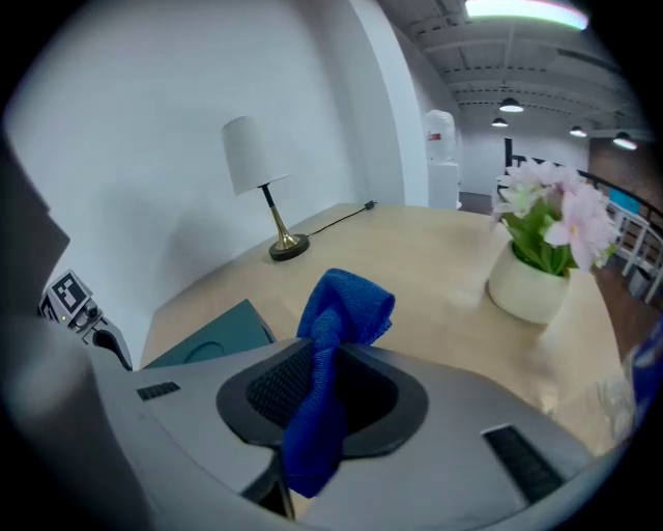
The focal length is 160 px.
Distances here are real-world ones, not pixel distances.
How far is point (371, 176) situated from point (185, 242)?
1.034m

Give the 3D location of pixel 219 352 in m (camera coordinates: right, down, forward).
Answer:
(-0.130, 0.107, 0.149)

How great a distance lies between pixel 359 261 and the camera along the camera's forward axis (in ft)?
1.146

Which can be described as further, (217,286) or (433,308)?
(217,286)

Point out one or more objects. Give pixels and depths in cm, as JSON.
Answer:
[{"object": "cloth", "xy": [332, 341], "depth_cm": 10.1}]

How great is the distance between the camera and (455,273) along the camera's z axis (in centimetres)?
24.1

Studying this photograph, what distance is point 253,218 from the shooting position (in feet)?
1.944

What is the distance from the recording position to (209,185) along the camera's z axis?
1.485 ft

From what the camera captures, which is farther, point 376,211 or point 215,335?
point 376,211

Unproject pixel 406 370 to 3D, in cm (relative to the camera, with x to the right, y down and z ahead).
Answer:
(3.7, 5.1, 6.1)

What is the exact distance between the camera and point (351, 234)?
0.473 meters

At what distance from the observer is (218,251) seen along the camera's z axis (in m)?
0.535

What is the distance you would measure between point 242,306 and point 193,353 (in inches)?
3.80

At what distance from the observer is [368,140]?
30.72 inches

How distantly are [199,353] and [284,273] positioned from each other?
26.1 cm

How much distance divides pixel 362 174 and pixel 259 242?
75.9cm

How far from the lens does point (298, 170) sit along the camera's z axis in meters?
0.658

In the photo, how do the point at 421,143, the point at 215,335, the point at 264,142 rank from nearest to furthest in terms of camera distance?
the point at 215,335, the point at 264,142, the point at 421,143
